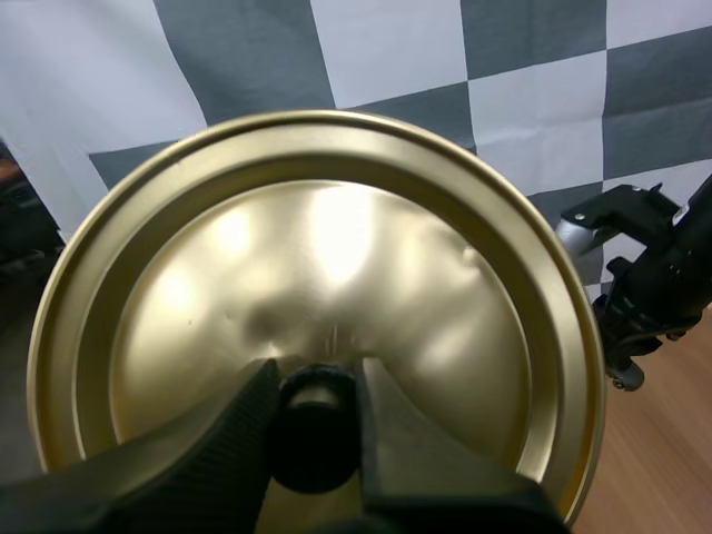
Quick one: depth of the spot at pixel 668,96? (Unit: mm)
About 504 millimetres.

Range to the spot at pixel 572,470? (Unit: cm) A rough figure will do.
About 13 centimetres.

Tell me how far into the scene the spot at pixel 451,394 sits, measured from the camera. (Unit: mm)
About 140 millimetres.

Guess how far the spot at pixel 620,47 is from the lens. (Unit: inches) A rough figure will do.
About 19 inches.

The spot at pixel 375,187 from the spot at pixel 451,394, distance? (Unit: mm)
About 72 millimetres.

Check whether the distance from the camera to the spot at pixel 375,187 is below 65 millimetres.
No.

